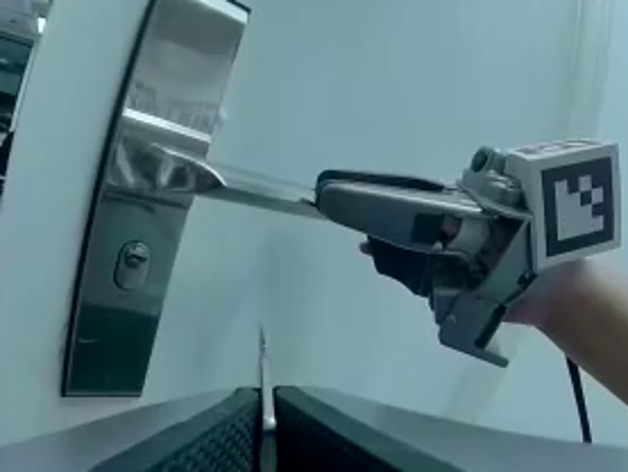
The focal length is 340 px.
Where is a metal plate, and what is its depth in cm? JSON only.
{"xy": [177, 53], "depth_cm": 21.1}
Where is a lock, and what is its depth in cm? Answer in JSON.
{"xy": [134, 262], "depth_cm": 23.8}
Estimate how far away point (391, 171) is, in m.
0.36
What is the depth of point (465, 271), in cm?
19.8
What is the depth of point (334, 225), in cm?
34.0
